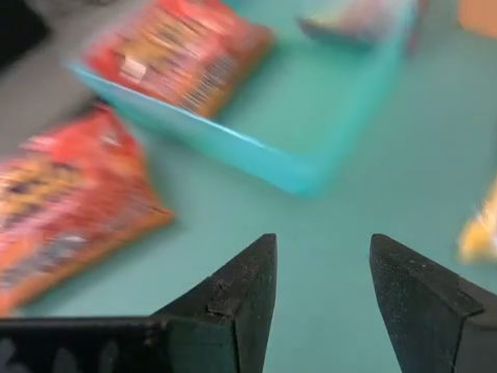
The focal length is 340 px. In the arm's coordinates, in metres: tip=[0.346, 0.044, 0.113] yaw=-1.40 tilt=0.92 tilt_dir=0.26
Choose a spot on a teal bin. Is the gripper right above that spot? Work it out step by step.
Teal bin: at (269, 155)
Where the gripper would land: (334, 323)
Offset right in the image ≈ -0.035 m
Offset up in the image ≈ 0.096 m
Image right, in the arm's axes = (cos(yaw), sin(yaw)) = (cos(-1.40), sin(-1.40)) = (0.170, -0.985)
Image up, in the arm's axes = (-sin(yaw), cos(yaw)) = (0.985, 0.170)
Move = offset right × image right + offset up × image up = -0.035 × (0.170, -0.985) + 0.096 × (0.985, 0.170) = (0.089, 0.051) m
Target = tip + move = (0.346, 0.044) + (0.089, 0.051) = (0.435, 0.095) m
Distance to move = √(0.089² + 0.051²) = 0.103 m
Lined up (within 0.02 m)? 0.103 ≥ 0.02, so no
